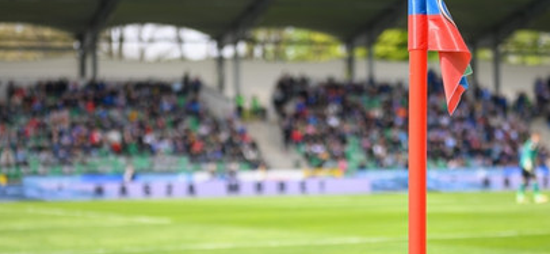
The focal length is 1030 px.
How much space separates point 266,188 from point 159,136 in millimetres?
7802

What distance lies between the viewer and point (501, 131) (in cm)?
5398

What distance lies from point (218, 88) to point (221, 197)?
628 inches

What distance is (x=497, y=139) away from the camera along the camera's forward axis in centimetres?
5299

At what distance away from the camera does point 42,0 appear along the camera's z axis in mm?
48587

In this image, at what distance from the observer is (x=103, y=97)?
51667mm

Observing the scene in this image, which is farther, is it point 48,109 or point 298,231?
point 48,109

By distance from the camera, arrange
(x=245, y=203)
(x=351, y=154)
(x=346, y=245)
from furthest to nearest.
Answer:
(x=351, y=154) → (x=245, y=203) → (x=346, y=245)

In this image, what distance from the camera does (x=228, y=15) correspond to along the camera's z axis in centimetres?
5290

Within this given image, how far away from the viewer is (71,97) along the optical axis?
50.7 meters

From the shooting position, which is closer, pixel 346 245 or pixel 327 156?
pixel 346 245

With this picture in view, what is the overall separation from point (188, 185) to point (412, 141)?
38360 mm

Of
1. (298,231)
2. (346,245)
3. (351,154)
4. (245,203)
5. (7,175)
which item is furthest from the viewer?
(351,154)

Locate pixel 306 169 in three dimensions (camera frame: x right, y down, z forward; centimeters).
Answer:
(148, 195, 4765)

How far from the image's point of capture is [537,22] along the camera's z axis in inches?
2237

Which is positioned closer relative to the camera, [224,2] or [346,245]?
[346,245]

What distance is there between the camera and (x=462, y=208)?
1101 inches

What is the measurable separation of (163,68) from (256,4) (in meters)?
7.49

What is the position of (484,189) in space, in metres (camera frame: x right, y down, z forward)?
(9.32, 2.77, 45.39)

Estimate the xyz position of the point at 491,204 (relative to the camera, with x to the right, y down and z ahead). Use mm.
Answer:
(6360, 2273, 29994)

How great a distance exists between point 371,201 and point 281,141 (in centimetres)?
1810

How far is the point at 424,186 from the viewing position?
443cm

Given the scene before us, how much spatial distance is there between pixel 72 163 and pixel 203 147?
6.93m
